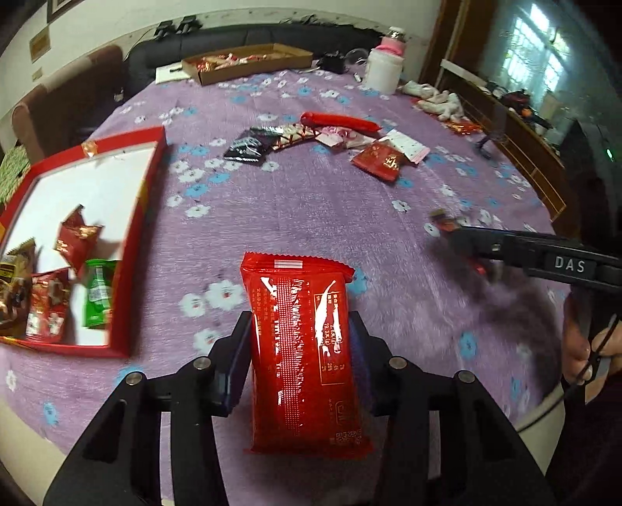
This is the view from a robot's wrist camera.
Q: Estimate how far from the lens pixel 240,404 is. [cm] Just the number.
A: 11.8
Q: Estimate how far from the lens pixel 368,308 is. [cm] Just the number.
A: 16.4
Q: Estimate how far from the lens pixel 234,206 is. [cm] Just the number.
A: 20.4
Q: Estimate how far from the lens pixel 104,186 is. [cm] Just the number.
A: 19.7
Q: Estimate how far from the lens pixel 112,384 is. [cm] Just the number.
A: 10.5
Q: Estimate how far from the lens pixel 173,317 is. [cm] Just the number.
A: 14.3
